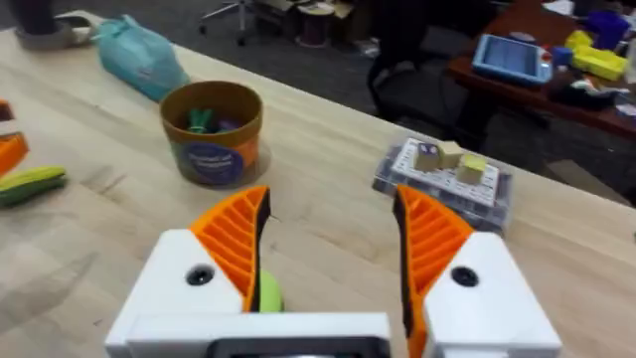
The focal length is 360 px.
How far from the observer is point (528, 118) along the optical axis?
2.44m
